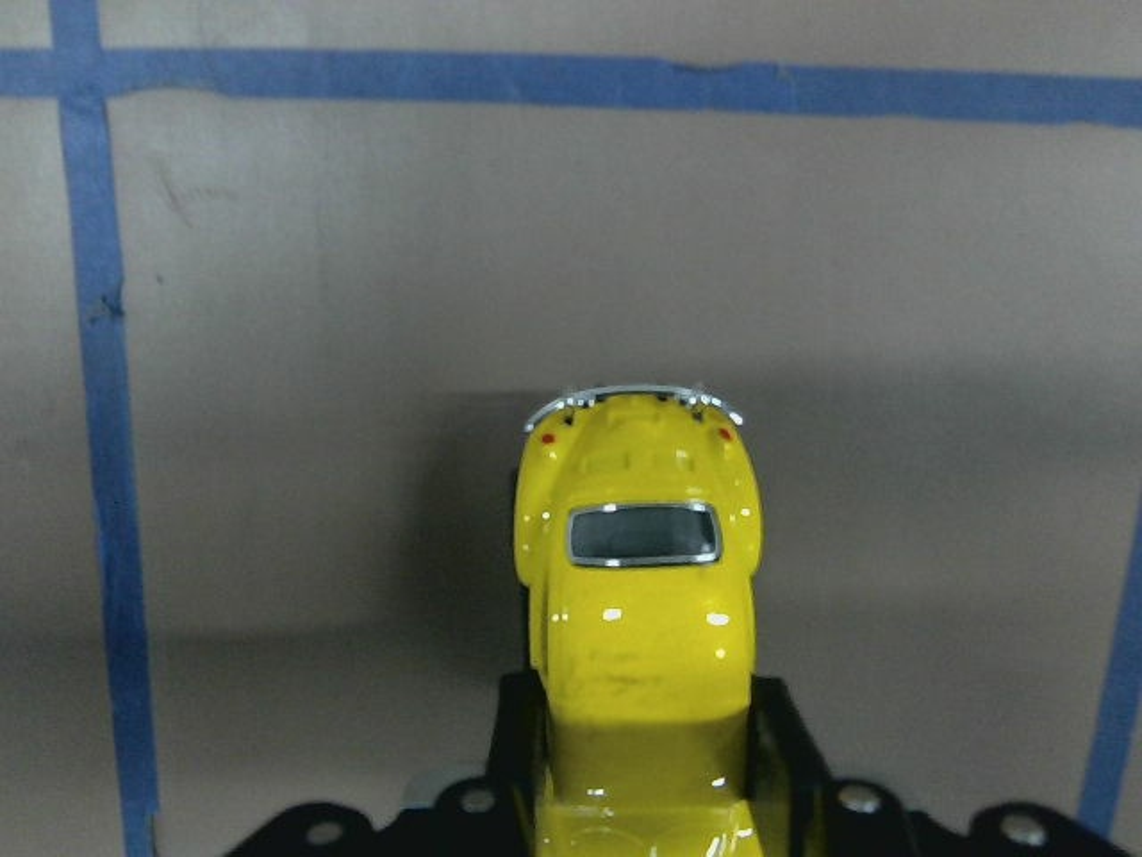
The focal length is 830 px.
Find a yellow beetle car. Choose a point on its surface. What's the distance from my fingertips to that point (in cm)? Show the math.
Where the fingertips would meet: at (640, 728), depth ≈ 16.0 cm
Yellow beetle car: at (636, 490), depth ≈ 14.6 cm
Forward = object depth - fingertip depth = 14.6 - 16.0 = -1.4 cm
Right of the fingertips ≈ -0.2 cm
Down from the fingertips ≈ -4.7 cm
Total distance = √(forward² + right² + down²) = √((-1.4)² + (-0.2)² + (-4.7)²) = 4.9 cm
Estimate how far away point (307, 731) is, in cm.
20.6
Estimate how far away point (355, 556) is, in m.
0.196
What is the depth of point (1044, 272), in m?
0.181
